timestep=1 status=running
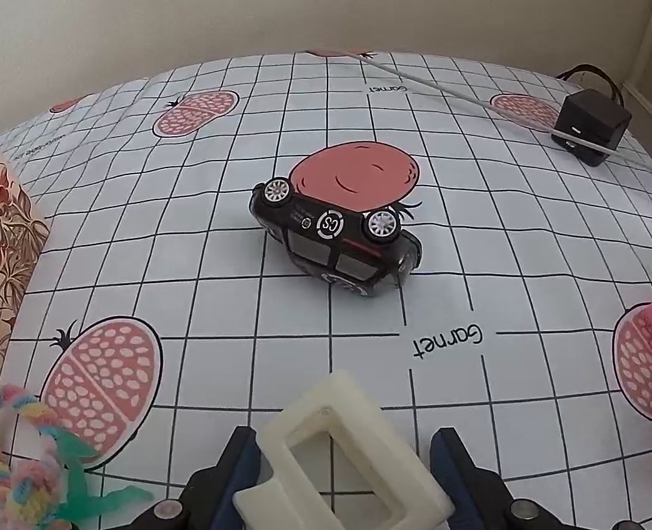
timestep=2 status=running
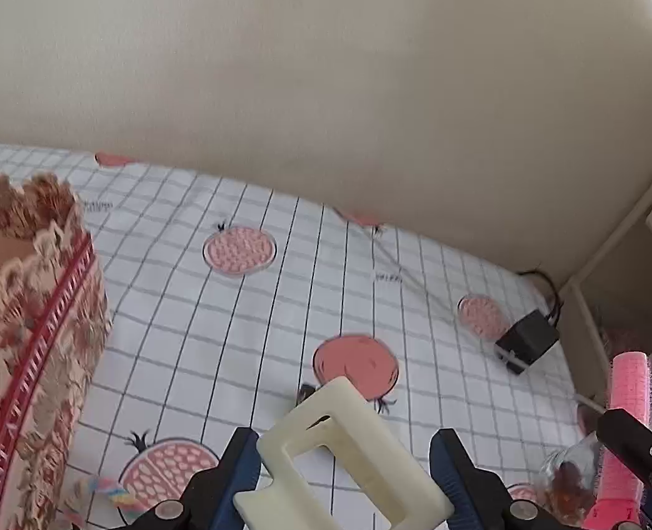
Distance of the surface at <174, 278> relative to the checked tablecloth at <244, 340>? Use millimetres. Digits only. 80
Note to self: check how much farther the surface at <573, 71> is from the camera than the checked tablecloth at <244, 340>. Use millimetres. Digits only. 64
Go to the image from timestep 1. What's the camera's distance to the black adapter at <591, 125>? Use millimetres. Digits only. 203
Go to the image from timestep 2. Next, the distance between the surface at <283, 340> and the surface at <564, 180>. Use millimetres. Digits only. 413
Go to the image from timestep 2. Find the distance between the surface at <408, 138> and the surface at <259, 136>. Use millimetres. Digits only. 175
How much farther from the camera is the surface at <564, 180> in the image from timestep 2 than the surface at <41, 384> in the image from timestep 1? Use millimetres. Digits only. 297
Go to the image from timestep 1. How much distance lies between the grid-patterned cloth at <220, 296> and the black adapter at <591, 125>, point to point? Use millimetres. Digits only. 253
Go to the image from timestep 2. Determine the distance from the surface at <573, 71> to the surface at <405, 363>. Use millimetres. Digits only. 387
